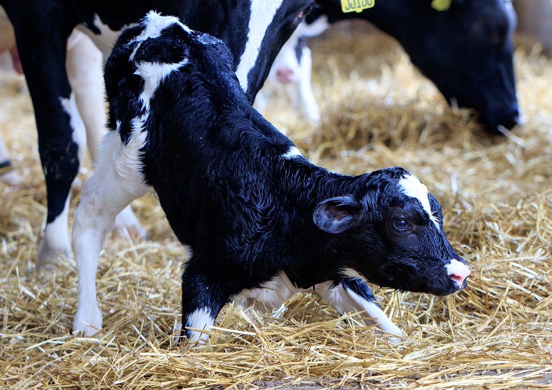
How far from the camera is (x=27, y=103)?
53.8 feet

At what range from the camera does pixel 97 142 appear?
30.6ft

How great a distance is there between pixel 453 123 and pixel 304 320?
6.22 metres

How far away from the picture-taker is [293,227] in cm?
491

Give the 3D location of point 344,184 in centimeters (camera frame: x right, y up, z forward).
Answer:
(23, 3, 481)

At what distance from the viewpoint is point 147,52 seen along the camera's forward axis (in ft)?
18.5

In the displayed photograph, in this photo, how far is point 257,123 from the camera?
5.34 meters

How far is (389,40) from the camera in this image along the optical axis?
63.4ft

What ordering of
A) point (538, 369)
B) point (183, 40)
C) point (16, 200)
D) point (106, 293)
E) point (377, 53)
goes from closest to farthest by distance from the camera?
point (538, 369), point (183, 40), point (106, 293), point (16, 200), point (377, 53)

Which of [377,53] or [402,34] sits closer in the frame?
[402,34]

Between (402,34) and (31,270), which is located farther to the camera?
(402,34)

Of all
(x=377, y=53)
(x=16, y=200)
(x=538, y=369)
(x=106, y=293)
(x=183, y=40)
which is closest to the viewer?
(x=538, y=369)

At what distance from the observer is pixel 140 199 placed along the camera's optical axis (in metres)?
10.4

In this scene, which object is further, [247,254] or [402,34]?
[402,34]

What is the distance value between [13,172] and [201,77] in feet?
19.3

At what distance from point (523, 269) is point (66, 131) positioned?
256cm

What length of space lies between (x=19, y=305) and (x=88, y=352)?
1299 mm

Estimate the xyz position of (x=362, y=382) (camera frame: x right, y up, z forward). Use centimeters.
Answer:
(28, -61, 464)

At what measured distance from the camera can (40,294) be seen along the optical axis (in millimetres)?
6957

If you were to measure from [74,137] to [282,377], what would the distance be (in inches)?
120

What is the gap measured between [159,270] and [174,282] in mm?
445

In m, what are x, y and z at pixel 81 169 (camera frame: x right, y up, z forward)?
(-1.54, 0.20, 11.27)

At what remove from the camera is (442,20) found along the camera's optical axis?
33.9 feet
